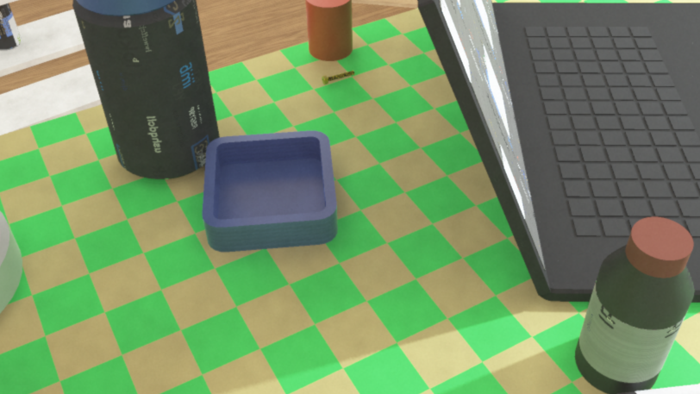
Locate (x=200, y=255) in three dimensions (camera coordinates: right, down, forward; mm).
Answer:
(-101, 40, 530)

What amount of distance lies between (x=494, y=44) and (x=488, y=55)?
8.6 centimetres

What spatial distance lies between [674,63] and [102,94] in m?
0.468

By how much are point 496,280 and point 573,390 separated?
0.090 meters

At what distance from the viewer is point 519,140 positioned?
588 millimetres

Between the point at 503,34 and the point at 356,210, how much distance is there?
25.0cm

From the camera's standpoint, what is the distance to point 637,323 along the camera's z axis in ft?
1.311

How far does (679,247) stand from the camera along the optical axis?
1.256 ft

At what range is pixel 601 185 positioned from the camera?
55.4cm

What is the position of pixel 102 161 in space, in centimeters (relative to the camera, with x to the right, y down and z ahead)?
(-19.0, -2.7, 60.3)

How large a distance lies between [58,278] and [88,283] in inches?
0.85

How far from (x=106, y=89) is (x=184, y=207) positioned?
98 millimetres

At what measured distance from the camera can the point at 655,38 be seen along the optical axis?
0.693 m

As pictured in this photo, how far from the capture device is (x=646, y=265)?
385 mm

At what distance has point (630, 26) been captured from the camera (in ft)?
2.324

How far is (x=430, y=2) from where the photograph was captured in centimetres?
35.1

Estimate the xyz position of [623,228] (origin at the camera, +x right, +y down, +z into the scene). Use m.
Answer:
(0.184, 0.021, 0.522)

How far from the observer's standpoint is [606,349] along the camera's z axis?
424 mm
